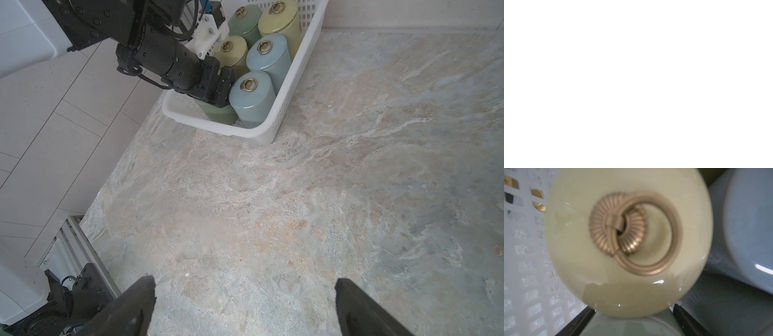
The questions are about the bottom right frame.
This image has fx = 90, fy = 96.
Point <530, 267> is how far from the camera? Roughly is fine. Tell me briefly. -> 14 centimetres, roughly.
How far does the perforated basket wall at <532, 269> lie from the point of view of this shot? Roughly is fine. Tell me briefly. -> Roughly 14 centimetres from the viewpoint.
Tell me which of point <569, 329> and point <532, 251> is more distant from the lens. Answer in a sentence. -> Point <532, 251> is the more distant one.
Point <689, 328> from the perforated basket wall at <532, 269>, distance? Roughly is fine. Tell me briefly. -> 21 centimetres
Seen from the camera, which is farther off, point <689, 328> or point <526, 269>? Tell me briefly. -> point <526, 269>
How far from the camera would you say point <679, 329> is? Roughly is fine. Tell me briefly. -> Roughly 7 centimetres.
